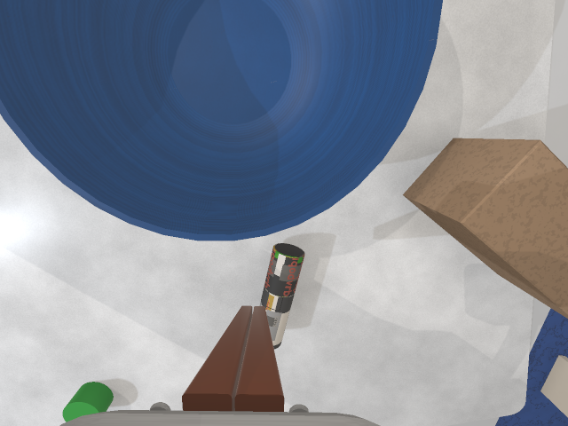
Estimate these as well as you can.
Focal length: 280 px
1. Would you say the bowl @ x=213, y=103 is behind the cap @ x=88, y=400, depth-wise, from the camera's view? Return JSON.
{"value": false}
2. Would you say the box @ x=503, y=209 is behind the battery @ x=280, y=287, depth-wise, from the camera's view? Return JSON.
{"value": false}
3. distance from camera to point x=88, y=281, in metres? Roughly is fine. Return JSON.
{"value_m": 0.19}
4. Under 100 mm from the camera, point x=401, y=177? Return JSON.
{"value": false}
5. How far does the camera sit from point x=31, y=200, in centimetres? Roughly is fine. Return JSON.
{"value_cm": 17}
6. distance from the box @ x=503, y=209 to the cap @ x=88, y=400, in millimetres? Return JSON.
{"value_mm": 286}
